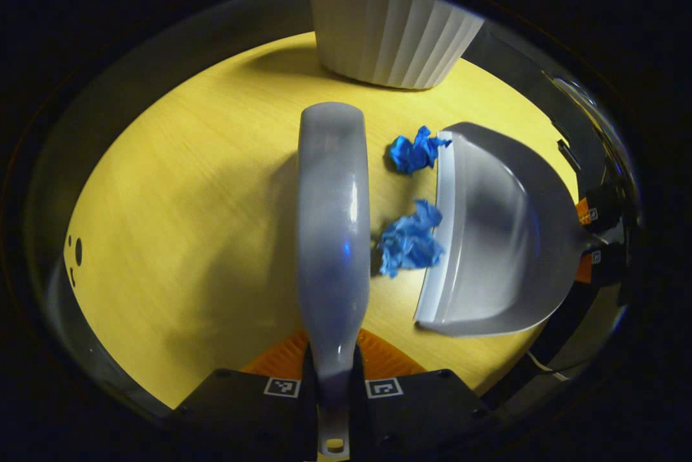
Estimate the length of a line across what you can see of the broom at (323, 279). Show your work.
Actual size ~ 3.4 cm
Edge pixels: (297, 279), (369, 279)
Size in the image = 369 - 297 = 72 px
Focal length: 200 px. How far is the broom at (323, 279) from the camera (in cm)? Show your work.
Depth = focal length * actual size / size in the image = 200 * 3.4 / 72 = 9.4 cm
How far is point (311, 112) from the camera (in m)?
0.093
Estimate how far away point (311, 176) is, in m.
0.092
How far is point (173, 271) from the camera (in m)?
0.133
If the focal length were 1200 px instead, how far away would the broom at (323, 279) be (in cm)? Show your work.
Depth = focal length * actual size / size in the image = 1200 * 3.4 / 72 = 56.7 cm
